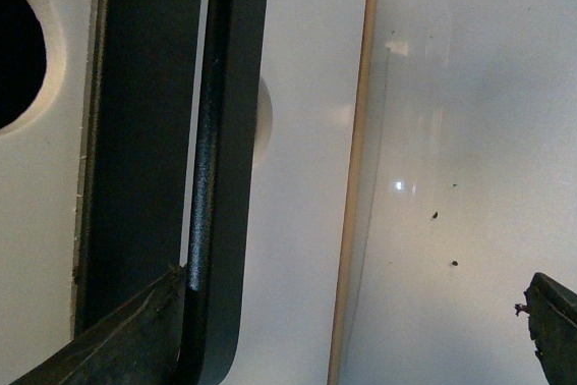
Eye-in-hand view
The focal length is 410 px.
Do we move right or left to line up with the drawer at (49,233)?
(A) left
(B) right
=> (A)
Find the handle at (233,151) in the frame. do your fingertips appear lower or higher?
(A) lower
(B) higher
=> (A)
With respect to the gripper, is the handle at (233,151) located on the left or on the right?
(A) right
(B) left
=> (B)
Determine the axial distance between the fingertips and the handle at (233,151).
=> 0.008 metres
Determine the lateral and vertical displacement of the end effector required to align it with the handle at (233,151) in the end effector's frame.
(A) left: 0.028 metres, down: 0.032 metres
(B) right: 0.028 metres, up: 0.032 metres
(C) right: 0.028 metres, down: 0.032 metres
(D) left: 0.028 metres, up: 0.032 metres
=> (D)
